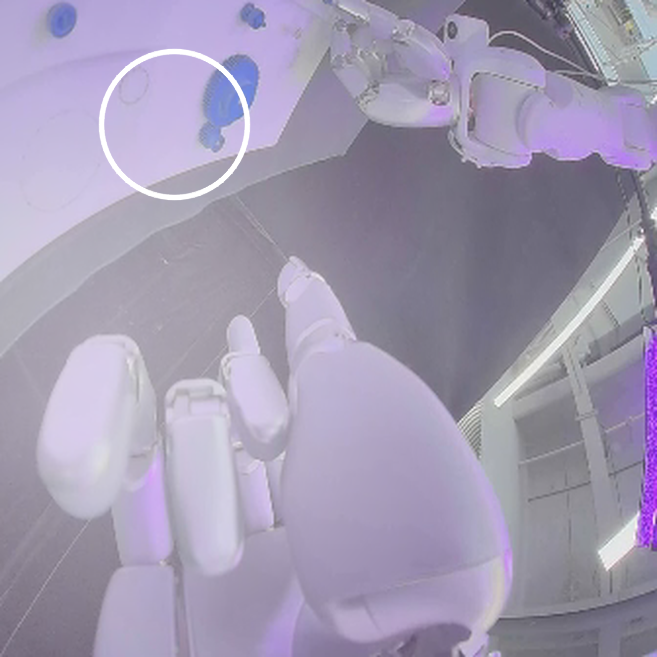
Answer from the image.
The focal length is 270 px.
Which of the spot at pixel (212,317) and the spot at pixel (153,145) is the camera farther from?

The spot at pixel (212,317).

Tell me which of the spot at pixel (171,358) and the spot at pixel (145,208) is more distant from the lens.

The spot at pixel (171,358).

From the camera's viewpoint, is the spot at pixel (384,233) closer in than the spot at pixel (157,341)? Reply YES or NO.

NO.

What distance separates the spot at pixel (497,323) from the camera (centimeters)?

Approx. 107 centimeters.

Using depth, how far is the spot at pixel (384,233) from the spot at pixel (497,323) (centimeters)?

Approx. 62 centimeters.

